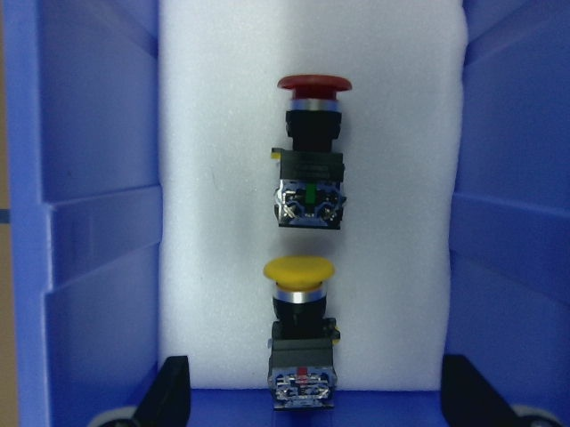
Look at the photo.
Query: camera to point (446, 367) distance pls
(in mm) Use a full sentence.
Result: Point (446, 367) sits 140 mm from the camera.
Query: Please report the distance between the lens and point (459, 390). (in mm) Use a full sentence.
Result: From the viewpoint of this photo, point (459, 390) is 130 mm away.
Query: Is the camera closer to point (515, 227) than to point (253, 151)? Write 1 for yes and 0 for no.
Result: 1
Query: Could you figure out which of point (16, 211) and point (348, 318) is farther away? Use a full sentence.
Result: Of point (16, 211) and point (348, 318), the camera is farther from point (348, 318).
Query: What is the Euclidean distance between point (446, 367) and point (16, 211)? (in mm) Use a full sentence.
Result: Taking depth into account, point (446, 367) and point (16, 211) are 152 mm apart.
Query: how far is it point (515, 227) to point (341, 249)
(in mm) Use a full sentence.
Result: Point (515, 227) and point (341, 249) are 95 mm apart.
